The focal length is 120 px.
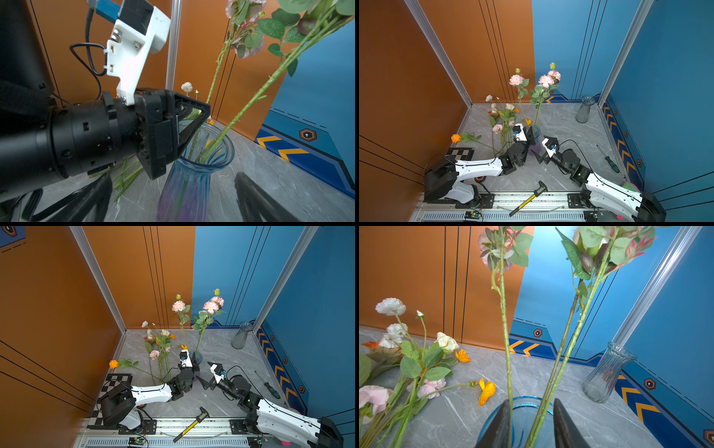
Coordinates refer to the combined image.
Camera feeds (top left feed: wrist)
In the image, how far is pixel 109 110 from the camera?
0.108m

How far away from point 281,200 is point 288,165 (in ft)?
0.582

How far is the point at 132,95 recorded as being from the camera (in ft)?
0.377

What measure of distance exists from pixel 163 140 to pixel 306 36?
210 millimetres

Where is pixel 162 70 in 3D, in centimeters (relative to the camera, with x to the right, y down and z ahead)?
(-7.6, -24.1, 87.2)

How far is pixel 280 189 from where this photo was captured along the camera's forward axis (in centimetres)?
37.6

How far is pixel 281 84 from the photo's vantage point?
479 mm

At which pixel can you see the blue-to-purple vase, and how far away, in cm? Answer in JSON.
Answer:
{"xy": [192, 184], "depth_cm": 18.4}

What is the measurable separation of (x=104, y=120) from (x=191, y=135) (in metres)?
0.090

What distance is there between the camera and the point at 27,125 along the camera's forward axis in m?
0.082

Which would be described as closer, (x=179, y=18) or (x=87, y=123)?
(x=87, y=123)

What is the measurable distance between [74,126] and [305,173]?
0.679 m

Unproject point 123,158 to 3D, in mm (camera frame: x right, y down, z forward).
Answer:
(-45, 43, 113)

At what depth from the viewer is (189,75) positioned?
802 millimetres

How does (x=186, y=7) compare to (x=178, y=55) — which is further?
(x=178, y=55)

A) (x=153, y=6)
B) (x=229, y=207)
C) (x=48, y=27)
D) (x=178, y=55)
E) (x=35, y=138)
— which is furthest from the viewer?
(x=178, y=55)

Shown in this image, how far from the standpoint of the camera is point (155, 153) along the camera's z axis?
10.4 cm

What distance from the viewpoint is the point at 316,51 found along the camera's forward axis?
0.398m
